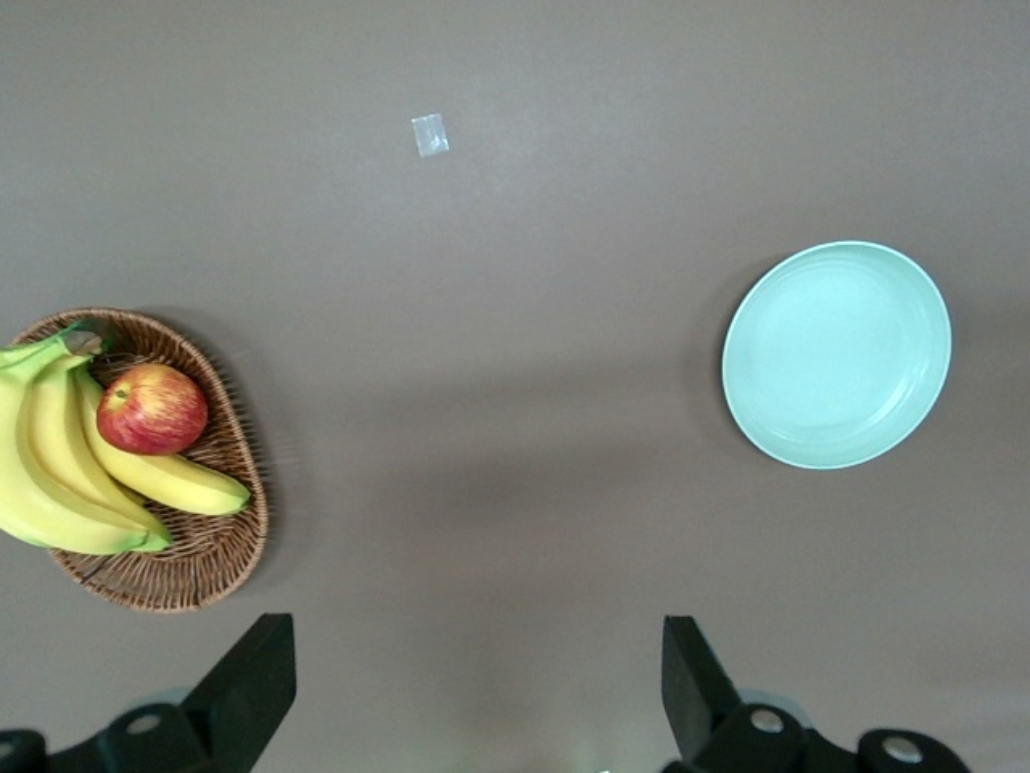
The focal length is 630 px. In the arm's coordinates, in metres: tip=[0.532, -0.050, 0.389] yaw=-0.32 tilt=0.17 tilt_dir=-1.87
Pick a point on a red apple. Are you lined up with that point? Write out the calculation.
Red apple: at (152, 411)
Going straight down, the gripper lands at: (505, 349)
Gap right in the picture ≈ -0.274 m
Gap up in the picture ≈ -0.029 m
Picture right, in the arm's axes = (cos(yaw), sin(yaw)) = (cos(-0.32), sin(-0.32)) = (0.949, -0.315)
Picture up, in the arm's axes = (-sin(yaw), cos(yaw)) = (0.315, 0.949)
Move = gap right × picture right + gap up × picture up = -0.274 × (0.949, -0.315) + (-0.029) × (0.315, 0.949) = (-0.269, 0.059) m
Goal = tip + move = (0.532, -0.050) + (-0.269, 0.059) = (0.263, 0.009) m
Length of the move = √((-0.269)² + 0.059²) = 0.275 m
Lined up (within 0.02 m)? 0.275 ≥ 0.02, so no
